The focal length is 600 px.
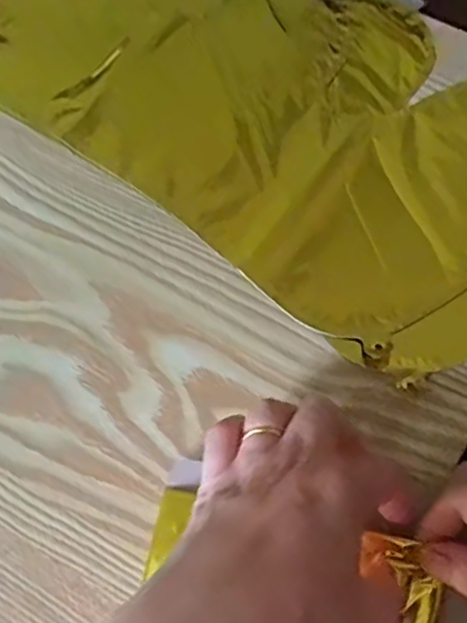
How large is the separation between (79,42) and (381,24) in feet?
0.653

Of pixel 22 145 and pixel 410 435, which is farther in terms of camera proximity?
pixel 22 145

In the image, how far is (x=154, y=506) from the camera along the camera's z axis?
29.6 cm

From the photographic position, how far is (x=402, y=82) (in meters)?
0.389

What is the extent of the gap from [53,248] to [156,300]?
0.073m

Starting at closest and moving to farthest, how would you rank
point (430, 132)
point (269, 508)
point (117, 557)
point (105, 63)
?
1. point (269, 508)
2. point (117, 557)
3. point (430, 132)
4. point (105, 63)

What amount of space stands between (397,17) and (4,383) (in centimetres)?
33.6

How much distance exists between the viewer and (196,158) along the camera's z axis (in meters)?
0.380

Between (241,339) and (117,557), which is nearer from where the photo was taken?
(117,557)

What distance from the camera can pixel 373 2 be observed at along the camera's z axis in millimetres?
419

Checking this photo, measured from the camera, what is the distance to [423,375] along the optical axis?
307 millimetres

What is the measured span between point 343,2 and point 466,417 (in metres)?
0.292

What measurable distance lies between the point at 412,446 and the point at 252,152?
20.1 cm

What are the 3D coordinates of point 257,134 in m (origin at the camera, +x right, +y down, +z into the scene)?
(0.017, -0.106, 0.381)

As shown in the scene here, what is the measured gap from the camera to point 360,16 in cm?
41.6

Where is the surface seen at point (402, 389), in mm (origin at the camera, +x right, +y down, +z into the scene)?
(89, 41, 304)

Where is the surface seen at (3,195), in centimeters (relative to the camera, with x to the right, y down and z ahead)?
(-13.6, -6.7, 38.7)

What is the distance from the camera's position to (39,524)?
302 mm

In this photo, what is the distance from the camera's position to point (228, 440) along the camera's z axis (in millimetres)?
258

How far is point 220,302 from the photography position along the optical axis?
34.0 centimetres

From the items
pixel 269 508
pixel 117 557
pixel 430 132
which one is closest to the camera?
pixel 269 508

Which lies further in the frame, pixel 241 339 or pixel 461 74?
pixel 461 74

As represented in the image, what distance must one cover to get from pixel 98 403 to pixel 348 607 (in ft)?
0.595
